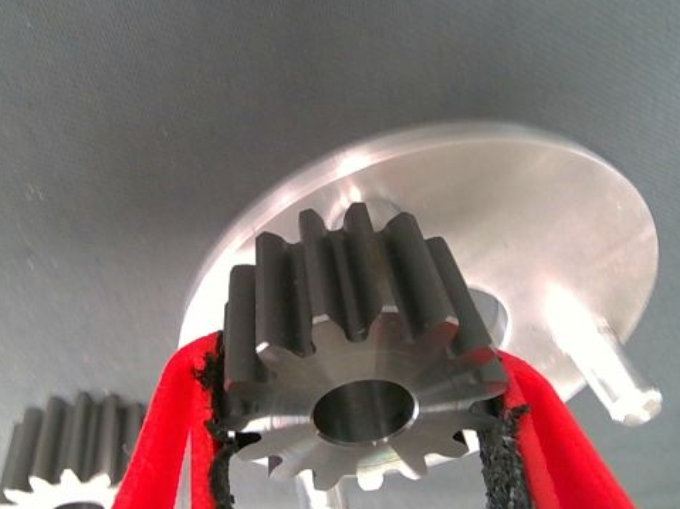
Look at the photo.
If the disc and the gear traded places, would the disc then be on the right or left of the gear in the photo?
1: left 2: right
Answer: 1
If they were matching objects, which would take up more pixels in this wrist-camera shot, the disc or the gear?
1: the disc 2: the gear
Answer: 2
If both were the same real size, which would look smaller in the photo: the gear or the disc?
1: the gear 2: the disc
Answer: 2
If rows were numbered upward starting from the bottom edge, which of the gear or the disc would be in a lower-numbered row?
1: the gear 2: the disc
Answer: 1
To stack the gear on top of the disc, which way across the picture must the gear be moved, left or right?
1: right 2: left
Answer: 1
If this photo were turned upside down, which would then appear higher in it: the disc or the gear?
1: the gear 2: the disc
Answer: 1
